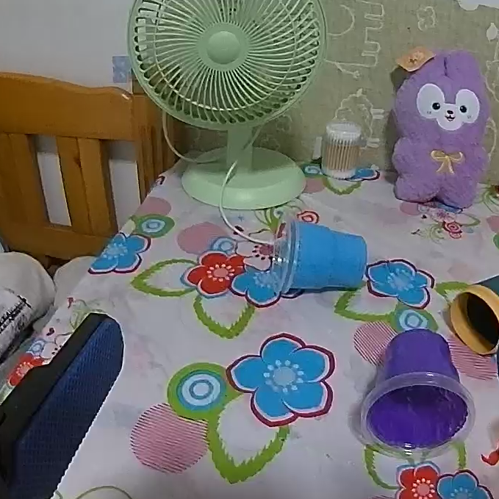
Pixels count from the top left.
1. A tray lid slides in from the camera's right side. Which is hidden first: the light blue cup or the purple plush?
the purple plush
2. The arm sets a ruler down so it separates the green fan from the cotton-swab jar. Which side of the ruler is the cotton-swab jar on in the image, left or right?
right
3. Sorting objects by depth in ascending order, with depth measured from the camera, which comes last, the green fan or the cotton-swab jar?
the cotton-swab jar
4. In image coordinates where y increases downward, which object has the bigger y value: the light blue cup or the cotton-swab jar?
the light blue cup
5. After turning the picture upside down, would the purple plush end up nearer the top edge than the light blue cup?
no
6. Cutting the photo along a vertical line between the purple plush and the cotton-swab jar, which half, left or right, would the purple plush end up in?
right
